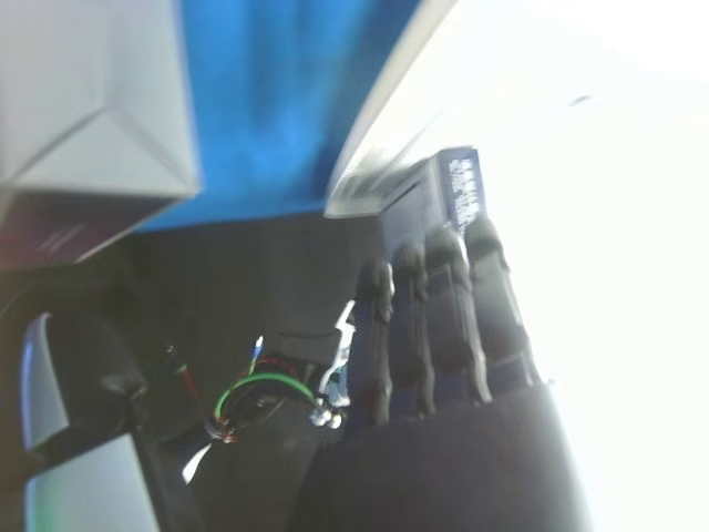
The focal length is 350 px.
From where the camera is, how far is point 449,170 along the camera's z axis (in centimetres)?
24.8

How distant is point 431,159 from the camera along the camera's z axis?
0.25 meters

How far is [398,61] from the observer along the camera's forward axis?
0.462 feet
